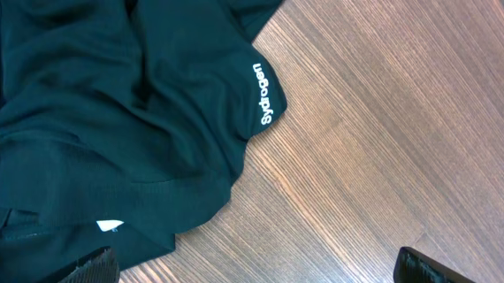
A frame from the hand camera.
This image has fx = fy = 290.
(1) Before grasping the black garment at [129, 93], what lateral and vertical alignment move is needed, in m? Round it. Return JSON. Count right and down as positive.
Solution: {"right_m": -0.09, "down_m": -0.03}
(2) What forward distance along the approach axis separates the fingertips from the black garment, in m? Round it. Return JSON.
Solution: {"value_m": 0.13}
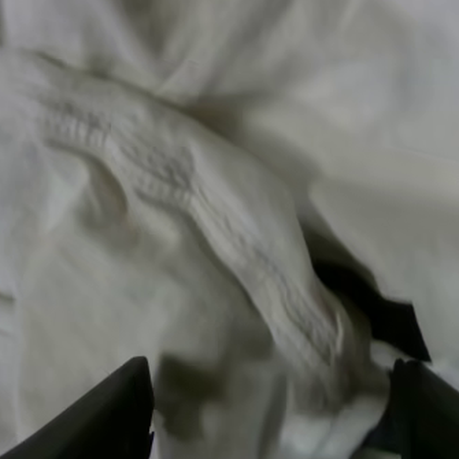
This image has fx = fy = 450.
(3) Before grasping the white fabric at [391, 81], what lateral and vertical alignment move is needed, in m? Round it. Return JSON. Count right and down as positive.
Solution: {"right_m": 0.02, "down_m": -0.06}
(4) What forward distance along the approach axis separates the fingertips from the white fabric at [391, 81], in m? Round it. Return JSON.
Solution: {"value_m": 0.03}
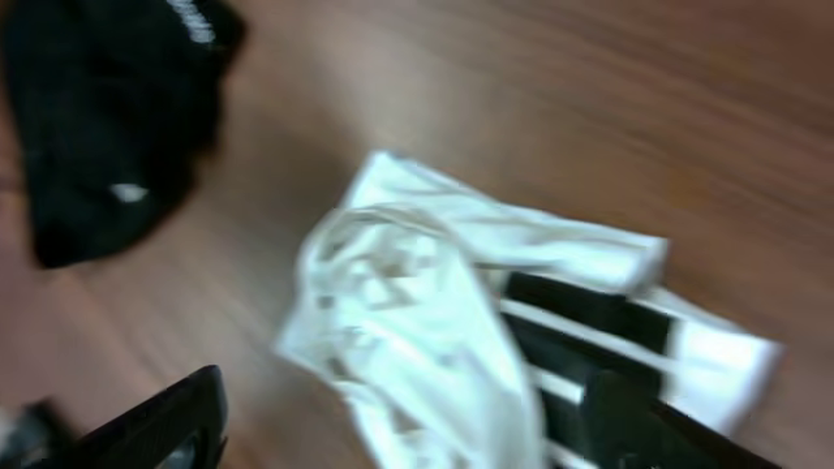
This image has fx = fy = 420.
(5) Before grasping the black garment at [117, 63], what lateral and vertical alignment move is needed, in m? Round it. Return JSON. Use signs: + is right and down.
Solution: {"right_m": -0.25, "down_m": -0.06}
(6) What forward distance along the approach axis separates the fingertips from the white fabric at [395, 330], in m? Round it. Return JSON.
Solution: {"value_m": 0.13}
